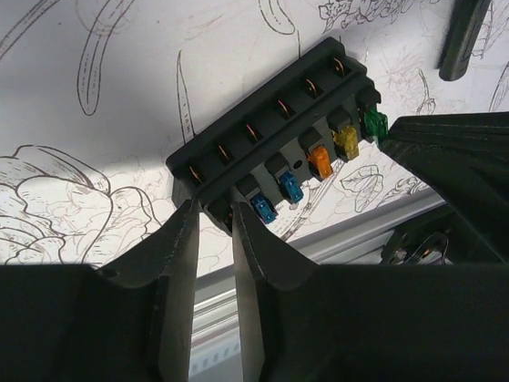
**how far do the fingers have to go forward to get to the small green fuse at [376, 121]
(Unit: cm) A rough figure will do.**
3 cm.

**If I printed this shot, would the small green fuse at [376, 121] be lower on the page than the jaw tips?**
No.

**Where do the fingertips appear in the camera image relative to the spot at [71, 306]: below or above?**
Above.

